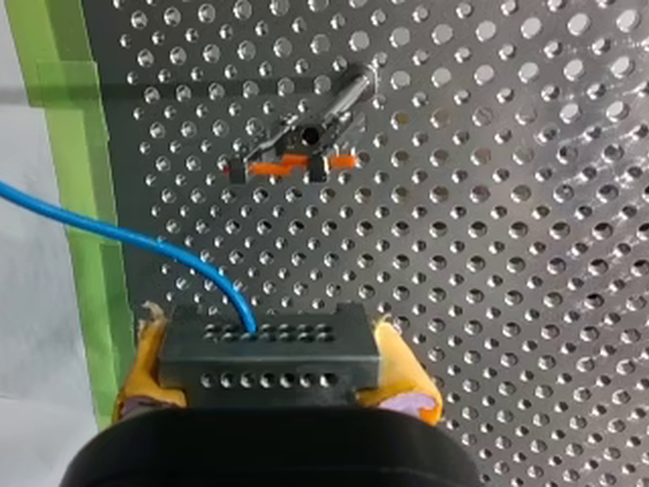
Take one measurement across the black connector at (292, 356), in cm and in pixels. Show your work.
Actual span ~ 4.0 cm
Edges: (161, 358), (378, 355)
Span in the image = sqrt((378 - 161)**2 + (358 - 355)**2) = 217 px
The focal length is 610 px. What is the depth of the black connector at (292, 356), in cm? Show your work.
Distance = focal length * actual span / span in the image = 610 * 4.0 / 217 = 11.2 cm
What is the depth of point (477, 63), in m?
0.298
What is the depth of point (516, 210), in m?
0.321
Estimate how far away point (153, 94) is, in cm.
35.6
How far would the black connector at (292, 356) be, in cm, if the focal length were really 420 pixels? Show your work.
Distance = focal length * actual span / span in the image = 420 * 4.0 / 217 = 7.7 cm
